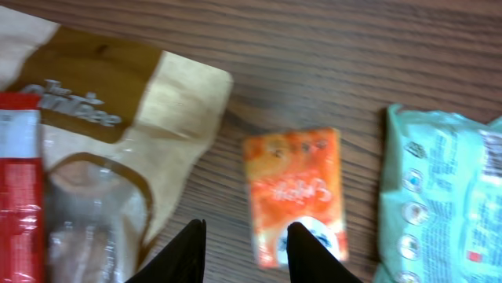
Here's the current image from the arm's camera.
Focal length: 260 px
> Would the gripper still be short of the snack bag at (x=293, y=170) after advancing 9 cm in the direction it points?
no
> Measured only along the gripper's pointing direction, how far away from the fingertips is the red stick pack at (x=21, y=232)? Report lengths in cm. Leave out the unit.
2.7
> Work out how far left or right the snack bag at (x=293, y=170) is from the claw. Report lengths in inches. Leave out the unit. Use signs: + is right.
0.9
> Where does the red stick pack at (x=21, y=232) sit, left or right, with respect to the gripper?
left
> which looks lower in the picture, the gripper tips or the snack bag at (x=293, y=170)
the gripper tips
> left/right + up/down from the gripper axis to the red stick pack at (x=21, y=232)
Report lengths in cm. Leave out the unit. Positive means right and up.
[-11.9, -2.7]
